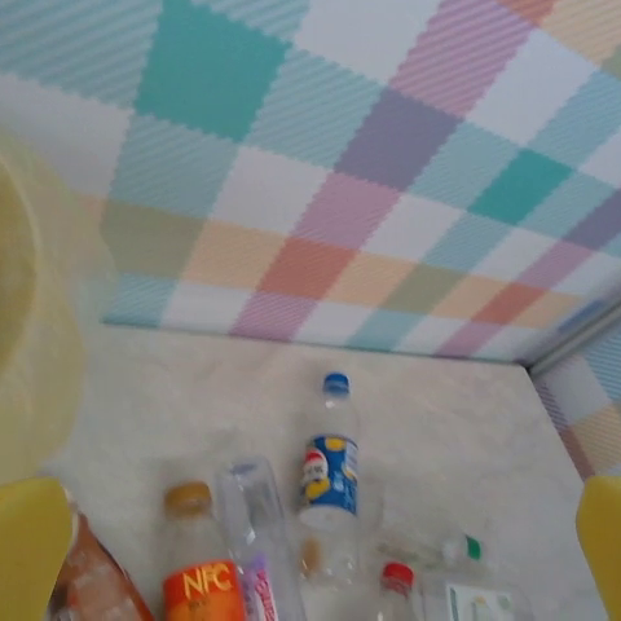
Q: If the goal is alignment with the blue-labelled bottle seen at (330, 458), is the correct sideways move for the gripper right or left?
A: Right
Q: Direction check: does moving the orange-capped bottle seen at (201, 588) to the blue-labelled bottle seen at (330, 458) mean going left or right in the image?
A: Right
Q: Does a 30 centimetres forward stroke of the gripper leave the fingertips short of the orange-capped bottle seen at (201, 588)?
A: No
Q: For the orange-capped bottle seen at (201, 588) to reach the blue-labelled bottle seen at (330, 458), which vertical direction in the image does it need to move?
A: Up
